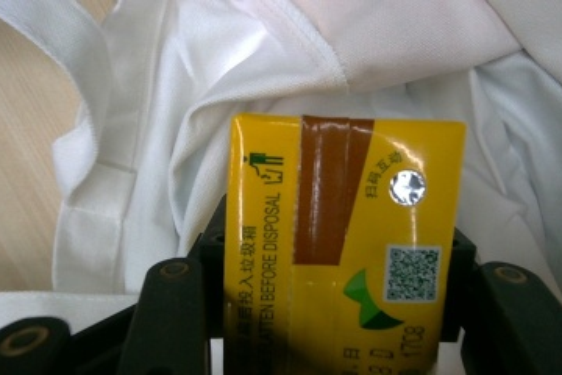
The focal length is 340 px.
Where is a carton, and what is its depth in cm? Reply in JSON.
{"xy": [339, 241], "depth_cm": 6.9}
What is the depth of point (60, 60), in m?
0.11
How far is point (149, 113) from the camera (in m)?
0.16
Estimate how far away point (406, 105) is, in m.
0.17
